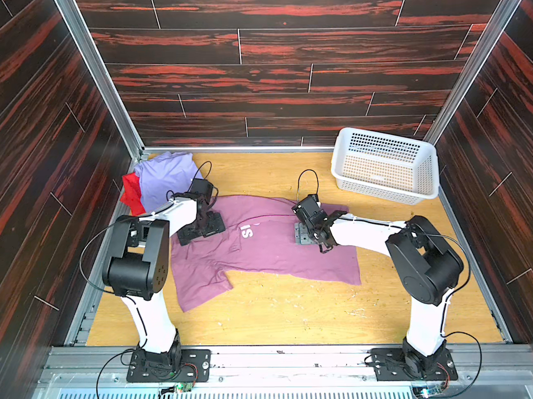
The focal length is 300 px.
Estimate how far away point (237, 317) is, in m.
0.835
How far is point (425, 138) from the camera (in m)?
1.213
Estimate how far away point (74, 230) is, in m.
0.871
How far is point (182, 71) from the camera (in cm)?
97.4
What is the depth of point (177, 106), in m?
1.086
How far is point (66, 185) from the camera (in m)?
0.836
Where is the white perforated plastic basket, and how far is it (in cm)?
(392, 168), 115.9 cm
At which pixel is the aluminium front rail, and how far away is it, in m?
(247, 372), 0.751 m
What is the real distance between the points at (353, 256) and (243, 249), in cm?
34.6
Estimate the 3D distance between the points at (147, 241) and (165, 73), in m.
0.664
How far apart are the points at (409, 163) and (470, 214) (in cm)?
27.2
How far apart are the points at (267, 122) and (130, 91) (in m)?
0.501
